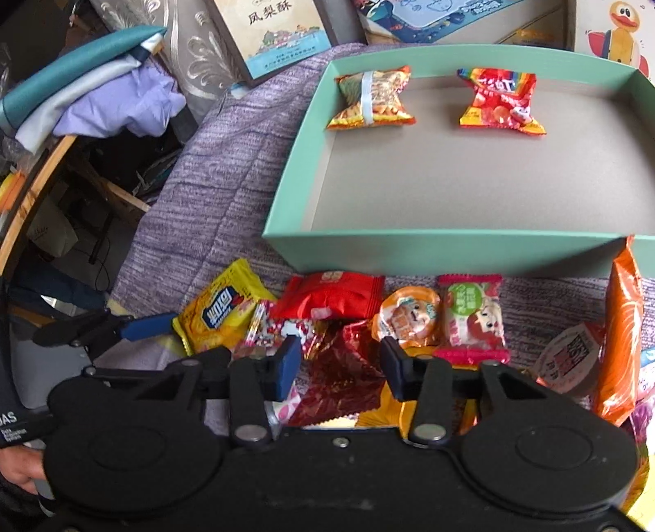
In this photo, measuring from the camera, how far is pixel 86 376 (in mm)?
130

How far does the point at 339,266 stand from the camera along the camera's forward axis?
0.682 feet

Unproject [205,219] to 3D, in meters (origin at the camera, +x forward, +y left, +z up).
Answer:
(0.305, 0.145, 0.054)

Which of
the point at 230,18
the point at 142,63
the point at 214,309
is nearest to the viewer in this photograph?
the point at 214,309

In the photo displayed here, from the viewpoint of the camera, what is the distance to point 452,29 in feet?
1.026

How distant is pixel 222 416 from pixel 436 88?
1.239 feet

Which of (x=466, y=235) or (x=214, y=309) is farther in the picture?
(x=214, y=309)

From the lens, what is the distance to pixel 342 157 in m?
0.274

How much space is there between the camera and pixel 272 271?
244mm

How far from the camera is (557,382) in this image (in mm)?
124

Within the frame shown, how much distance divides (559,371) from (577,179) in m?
0.163

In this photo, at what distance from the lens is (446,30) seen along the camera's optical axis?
31.8cm

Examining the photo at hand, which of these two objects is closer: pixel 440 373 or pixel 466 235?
pixel 440 373

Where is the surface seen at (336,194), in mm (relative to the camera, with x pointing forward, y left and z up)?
(257, 2, 64)

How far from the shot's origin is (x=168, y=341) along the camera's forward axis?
0.243 meters

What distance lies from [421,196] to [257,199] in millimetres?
159

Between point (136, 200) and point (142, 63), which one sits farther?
point (136, 200)

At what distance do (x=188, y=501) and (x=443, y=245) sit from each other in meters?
0.158

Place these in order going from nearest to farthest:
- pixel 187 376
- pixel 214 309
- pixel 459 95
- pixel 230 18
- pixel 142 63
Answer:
pixel 187 376, pixel 214 309, pixel 459 95, pixel 142 63, pixel 230 18

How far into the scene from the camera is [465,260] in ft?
0.559

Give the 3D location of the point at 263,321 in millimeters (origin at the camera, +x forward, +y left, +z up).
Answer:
(196, 50, -34)

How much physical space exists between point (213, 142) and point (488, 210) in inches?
14.14

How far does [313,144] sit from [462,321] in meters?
0.189
